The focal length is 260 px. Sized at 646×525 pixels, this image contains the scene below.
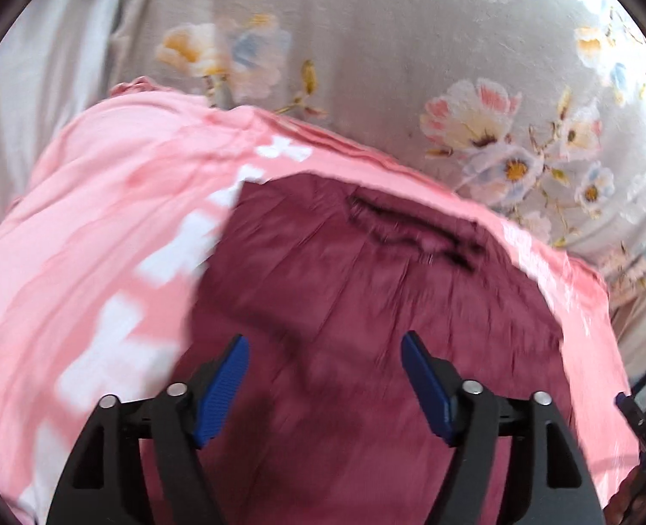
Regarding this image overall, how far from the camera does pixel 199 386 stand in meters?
0.074

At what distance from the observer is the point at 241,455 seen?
0.136m

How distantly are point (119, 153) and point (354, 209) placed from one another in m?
0.378

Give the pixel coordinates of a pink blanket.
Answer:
[89, 244]

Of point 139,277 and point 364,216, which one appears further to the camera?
point 364,216

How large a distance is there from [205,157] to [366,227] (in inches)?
10.70

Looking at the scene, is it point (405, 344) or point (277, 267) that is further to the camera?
point (277, 267)

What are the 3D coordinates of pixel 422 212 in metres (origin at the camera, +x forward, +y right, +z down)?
(0.390, 0.157, -0.079)

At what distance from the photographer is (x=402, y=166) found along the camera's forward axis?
517mm

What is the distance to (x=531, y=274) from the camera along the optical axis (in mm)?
449

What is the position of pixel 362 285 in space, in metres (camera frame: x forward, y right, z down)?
(0.284, 0.043, 0.025)

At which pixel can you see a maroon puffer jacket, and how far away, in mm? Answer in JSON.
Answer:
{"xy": [367, 287], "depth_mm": 284}

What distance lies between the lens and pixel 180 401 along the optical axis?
0.212 feet

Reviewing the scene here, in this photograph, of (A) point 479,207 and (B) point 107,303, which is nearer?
(B) point 107,303

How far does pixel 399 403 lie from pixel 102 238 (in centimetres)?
36.9

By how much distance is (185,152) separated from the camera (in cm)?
33.8

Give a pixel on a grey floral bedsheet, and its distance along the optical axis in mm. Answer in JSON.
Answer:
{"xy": [452, 73], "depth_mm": 319}

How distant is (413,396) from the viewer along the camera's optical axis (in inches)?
7.80

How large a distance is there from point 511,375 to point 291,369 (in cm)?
25.9

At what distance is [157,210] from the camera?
0.296 m
